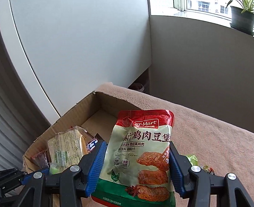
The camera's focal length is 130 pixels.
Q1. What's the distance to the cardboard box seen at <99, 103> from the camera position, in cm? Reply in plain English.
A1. From the viewpoint of this photo, the cardboard box seen at <99, 103> is 35.0 centimetres away.

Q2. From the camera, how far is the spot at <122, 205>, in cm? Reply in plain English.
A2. The spot at <122, 205> is at a depth of 7.9 centimetres.

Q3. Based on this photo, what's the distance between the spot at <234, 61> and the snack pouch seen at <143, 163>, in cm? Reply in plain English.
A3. Straight-line distance, the spot at <234, 61> to the snack pouch seen at <143, 163>: 68.5 centimetres.

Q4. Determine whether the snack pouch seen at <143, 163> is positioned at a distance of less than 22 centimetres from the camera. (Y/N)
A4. Y

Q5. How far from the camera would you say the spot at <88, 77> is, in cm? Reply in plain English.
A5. The range from the camera to the spot at <88, 77> is 41.5 centimetres.

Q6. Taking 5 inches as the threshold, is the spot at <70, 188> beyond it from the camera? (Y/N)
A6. N

